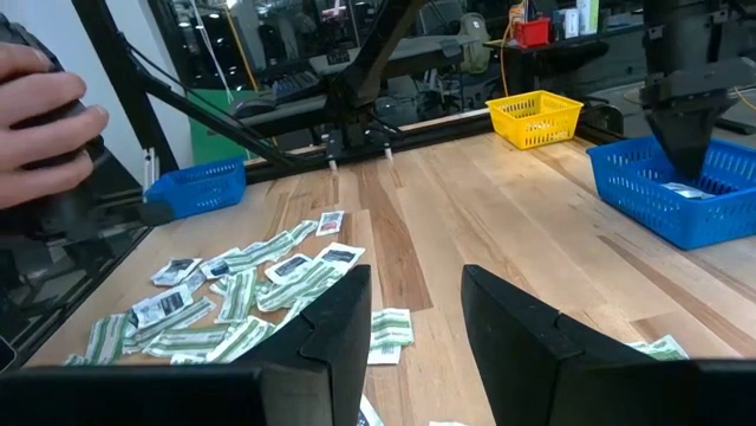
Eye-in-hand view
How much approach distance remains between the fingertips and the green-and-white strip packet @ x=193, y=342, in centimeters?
about 19.0 cm
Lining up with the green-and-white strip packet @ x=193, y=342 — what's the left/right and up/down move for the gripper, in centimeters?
left: 18.6 cm; down: 17.7 cm
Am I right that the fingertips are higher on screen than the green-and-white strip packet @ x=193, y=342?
yes
